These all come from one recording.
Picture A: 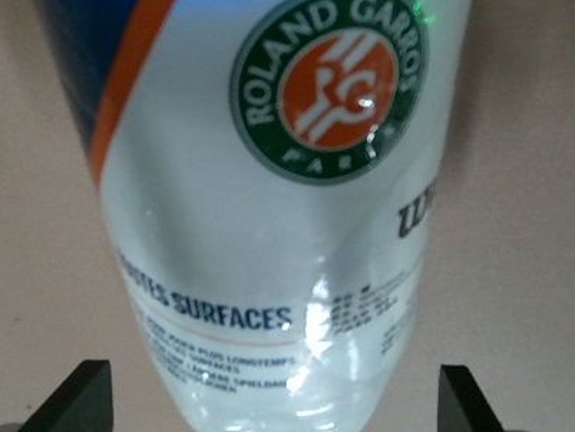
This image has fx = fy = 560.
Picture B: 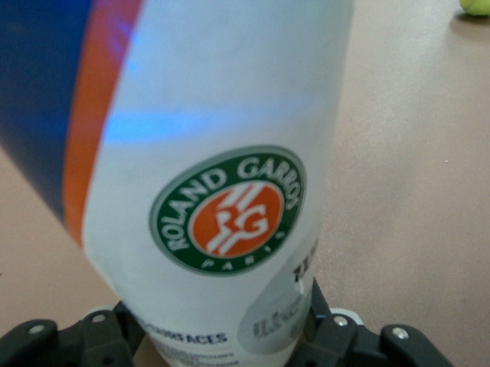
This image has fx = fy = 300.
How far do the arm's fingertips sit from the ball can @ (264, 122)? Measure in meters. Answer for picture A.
0.114 m
